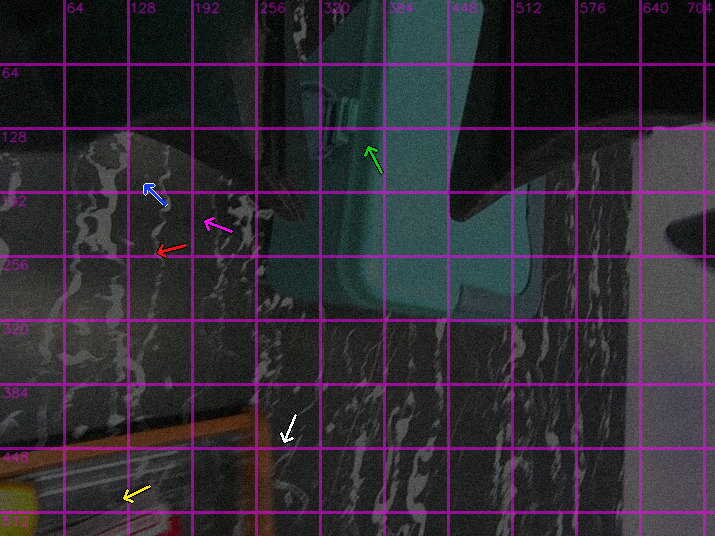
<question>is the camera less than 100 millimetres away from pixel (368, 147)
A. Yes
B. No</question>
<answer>B.</answer>
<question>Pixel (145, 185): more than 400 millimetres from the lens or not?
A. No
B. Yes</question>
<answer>A.</answer>
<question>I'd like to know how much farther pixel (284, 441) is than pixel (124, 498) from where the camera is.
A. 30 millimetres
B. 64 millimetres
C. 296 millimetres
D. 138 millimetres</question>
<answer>B.</answer>
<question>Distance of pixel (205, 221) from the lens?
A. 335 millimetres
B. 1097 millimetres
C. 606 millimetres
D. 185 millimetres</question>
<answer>A.</answer>
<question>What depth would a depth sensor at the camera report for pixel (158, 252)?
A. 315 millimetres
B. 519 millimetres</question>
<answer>A.</answer>
